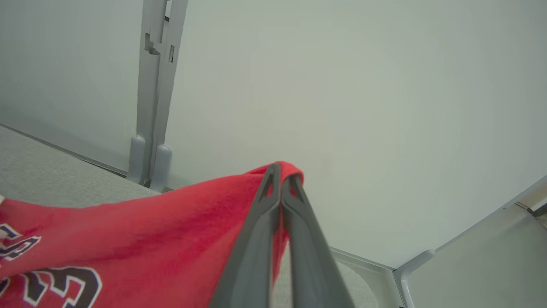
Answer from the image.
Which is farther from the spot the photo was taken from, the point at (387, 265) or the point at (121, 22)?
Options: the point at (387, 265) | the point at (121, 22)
the point at (387, 265)
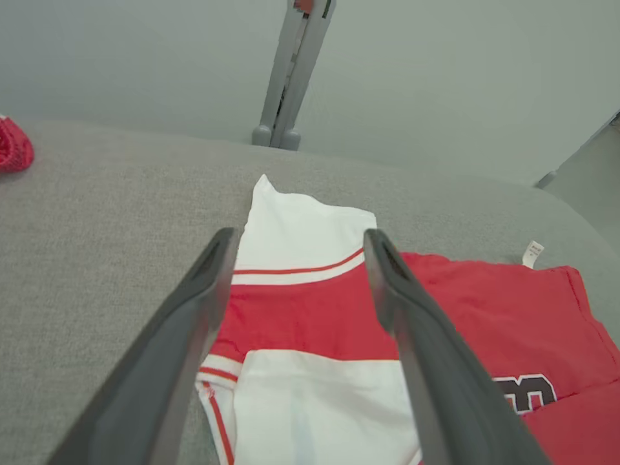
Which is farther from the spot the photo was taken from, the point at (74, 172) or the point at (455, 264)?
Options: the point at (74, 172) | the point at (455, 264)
the point at (455, 264)
